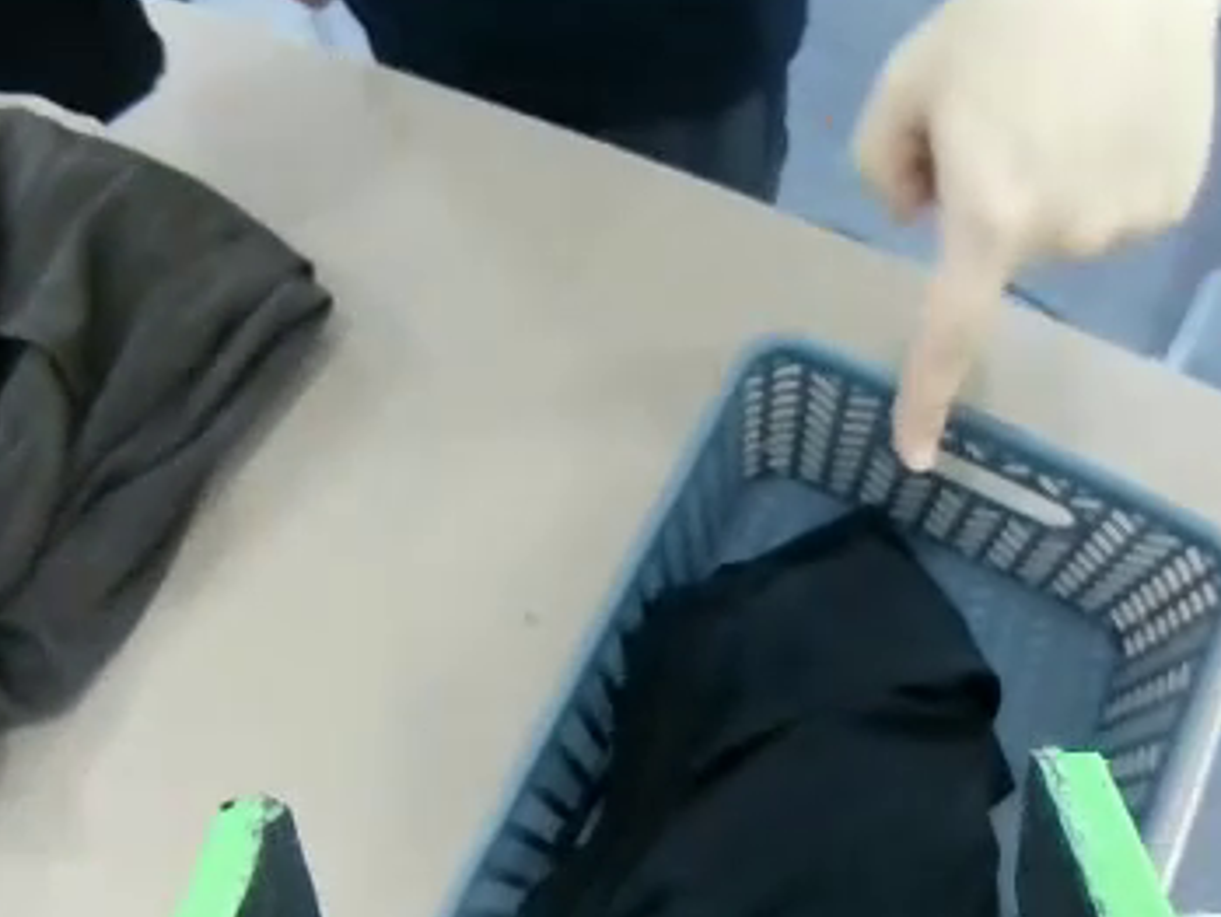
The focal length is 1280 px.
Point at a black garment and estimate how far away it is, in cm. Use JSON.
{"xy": [809, 775], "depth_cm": 43.4}
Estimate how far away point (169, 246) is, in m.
0.588
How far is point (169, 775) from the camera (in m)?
0.562
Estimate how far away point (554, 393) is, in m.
0.633
